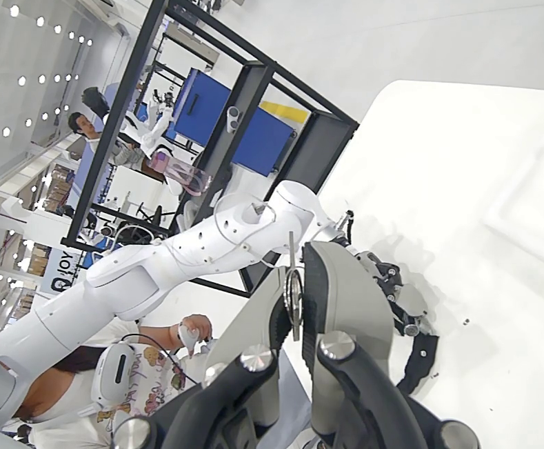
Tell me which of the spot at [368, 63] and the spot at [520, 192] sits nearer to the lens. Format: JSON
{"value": "spot at [520, 192]"}

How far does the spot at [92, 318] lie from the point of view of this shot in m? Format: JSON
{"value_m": 0.530}

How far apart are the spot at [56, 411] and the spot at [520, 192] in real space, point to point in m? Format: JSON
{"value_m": 0.934}

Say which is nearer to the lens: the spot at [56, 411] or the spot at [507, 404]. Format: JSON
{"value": "spot at [507, 404]"}

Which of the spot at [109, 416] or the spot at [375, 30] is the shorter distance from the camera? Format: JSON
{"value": "spot at [109, 416]"}

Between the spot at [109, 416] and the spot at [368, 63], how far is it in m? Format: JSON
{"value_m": 2.272}

